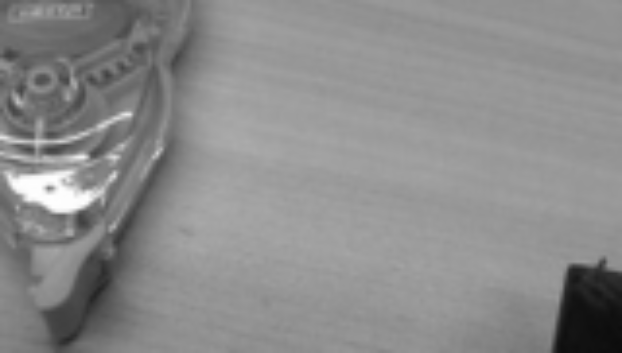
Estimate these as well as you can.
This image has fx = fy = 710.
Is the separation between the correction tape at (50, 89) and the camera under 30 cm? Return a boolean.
True
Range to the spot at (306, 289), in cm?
About 11.3 cm
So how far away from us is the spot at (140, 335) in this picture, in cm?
About 10.4 cm
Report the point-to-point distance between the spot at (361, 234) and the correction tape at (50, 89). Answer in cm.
About 5.7 cm
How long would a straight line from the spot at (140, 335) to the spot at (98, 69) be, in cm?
About 4.5 cm
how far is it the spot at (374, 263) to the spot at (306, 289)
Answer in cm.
About 1.2 cm
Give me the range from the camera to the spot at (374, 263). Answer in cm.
About 11.8 cm
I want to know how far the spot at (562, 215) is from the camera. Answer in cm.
About 12.9 cm
